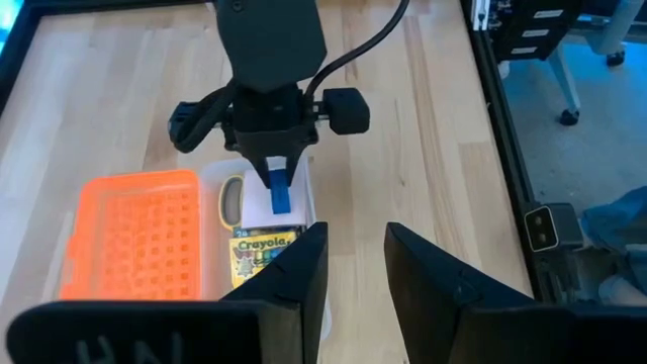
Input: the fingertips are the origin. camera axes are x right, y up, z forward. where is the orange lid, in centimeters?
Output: -24.0, -5.1, 27.8
